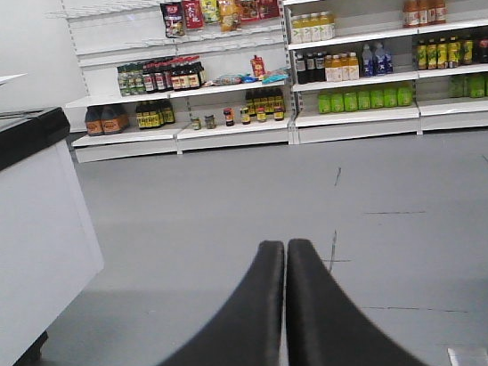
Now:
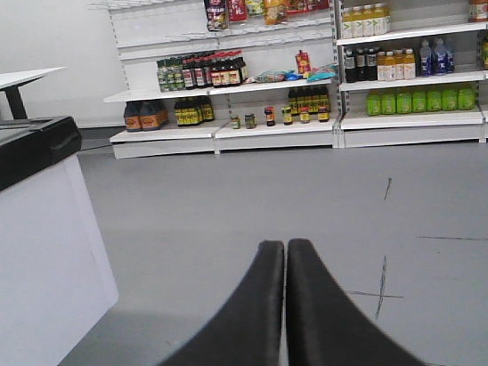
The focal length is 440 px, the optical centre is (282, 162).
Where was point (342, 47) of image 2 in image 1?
[293, 52]
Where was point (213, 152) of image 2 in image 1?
[175, 152]
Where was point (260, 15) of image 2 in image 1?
[216, 23]
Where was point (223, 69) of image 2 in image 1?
[183, 74]
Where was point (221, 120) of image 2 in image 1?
[181, 122]
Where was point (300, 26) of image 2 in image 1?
[254, 32]
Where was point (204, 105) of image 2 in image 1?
[165, 108]
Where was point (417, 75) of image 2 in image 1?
[360, 75]
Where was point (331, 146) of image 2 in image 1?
[287, 142]
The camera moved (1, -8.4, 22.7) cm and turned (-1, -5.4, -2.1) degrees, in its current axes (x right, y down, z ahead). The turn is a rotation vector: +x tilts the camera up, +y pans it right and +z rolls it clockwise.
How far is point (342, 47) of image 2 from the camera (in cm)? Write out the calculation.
Same point in image 1: (293, 52)
Lens distortion: small
Corrected for the turn = (293, 52) rotated by (1, 5.4, 2.1) degrees = (339, 44)
Shift in x = 339 − 342 = -3 px, too small to triangulate
Estimated depth ≈ 307.6 cm
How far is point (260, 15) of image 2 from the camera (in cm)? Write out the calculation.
Same point in image 1: (216, 23)
Lens distortion: small
Corrected for the turn = (216, 23) rotated by (1, 5.4, 2.1) degrees = (263, 14)
Shift in x = 263 − 260 = 3 px, too small to triangulate
Estimated depth ≈ 319.6 cm
